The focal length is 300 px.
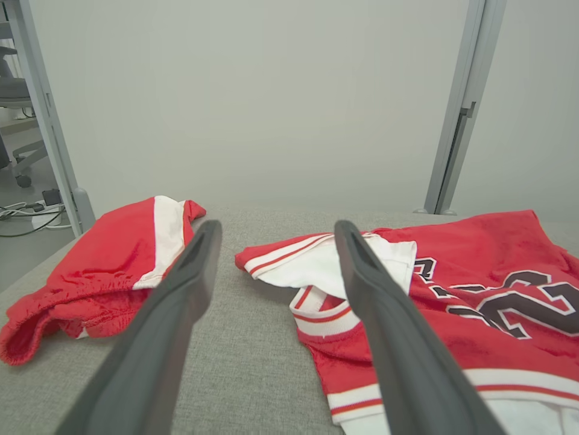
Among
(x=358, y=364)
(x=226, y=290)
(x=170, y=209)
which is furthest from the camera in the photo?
(x=170, y=209)

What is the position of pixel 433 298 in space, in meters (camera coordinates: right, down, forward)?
(0.112, 0.063, 0.229)

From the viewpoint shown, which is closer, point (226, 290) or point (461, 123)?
point (226, 290)

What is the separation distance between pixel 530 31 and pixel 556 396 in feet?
2.21

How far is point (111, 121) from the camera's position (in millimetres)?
734

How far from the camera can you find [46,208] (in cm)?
120.8

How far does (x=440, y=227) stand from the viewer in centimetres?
37.3

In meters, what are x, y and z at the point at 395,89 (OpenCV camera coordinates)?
(0.229, -0.274, 0.622)

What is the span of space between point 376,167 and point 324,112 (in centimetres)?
18.0

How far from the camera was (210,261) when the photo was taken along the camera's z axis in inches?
3.47

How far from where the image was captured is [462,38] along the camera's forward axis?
56.7cm

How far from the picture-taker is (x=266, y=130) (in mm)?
697

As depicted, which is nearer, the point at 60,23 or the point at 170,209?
the point at 170,209

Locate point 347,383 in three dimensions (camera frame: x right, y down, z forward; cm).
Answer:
(4.0, 11.3, 20.3)

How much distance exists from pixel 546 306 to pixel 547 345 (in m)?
0.03

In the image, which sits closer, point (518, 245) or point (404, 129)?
point (518, 245)

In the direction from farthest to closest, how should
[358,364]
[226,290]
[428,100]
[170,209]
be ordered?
[428,100]
[170,209]
[226,290]
[358,364]

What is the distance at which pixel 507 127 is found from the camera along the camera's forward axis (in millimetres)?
630

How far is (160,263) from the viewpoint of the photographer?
0.30m

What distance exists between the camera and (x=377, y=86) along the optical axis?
0.62 m

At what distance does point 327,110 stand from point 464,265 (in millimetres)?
465

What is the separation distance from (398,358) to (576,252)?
1.419 ft

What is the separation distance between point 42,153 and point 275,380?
6.743 feet
